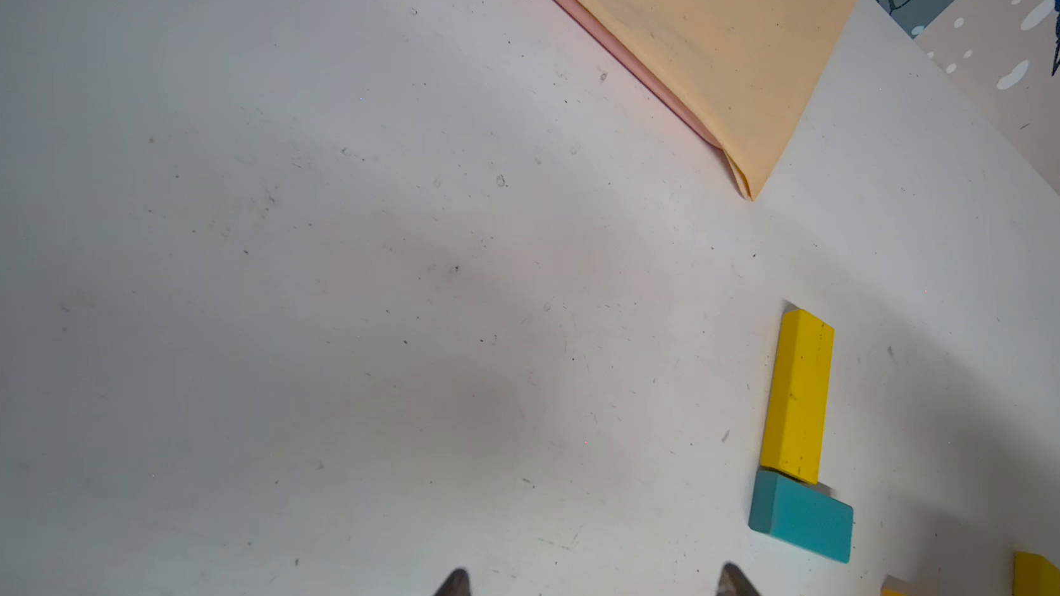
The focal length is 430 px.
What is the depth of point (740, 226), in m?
0.265
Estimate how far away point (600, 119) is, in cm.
23.4
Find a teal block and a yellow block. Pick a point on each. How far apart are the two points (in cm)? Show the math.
Teal block: at (793, 513), depth ≈ 22.1 cm
Yellow block: at (793, 434), depth ≈ 23.3 cm
Offset in the image plane ≈ 3.7 cm
Depth offset = 23.3 − 22.1 = 1.2 cm
Straight-line distance = √(offset in the image plane² + depth offset²) = √(3.7² + 1.2²) = 3.9 cm
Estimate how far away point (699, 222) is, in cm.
25.0
